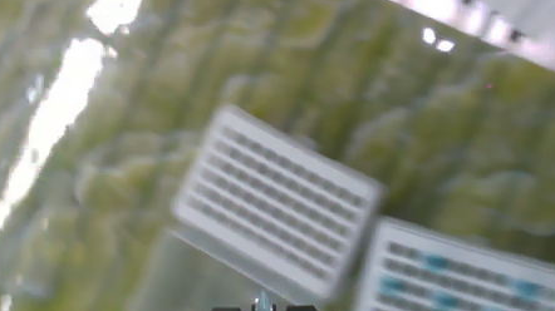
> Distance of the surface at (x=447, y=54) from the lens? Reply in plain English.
Seen from the camera, the surface at (x=447, y=54) lies at a depth of 16.0 inches.
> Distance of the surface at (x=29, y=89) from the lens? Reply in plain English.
Seen from the camera, the surface at (x=29, y=89) lies at a depth of 17.8 inches.
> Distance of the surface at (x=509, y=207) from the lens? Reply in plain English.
Seen from the camera, the surface at (x=509, y=207) lies at a depth of 15.5 inches.
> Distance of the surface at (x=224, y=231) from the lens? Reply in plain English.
Seen from the camera, the surface at (x=224, y=231) lies at a depth of 14.5 inches.
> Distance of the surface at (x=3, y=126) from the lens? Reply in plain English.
Seen from the camera, the surface at (x=3, y=126) lies at a depth of 17.9 inches.
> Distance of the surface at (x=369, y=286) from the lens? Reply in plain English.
Seen from the camera, the surface at (x=369, y=286) lies at a depth of 13.8 inches.
